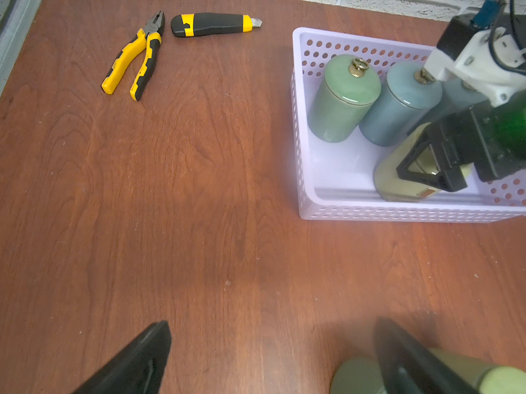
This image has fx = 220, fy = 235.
To get to the green canister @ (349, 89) in this view, which way must the basket @ (496, 199) slide, left or right? -> left
Which way, up or down in the image, would the green canister have to slide to end up at the basket @ (496, 199)? -> down
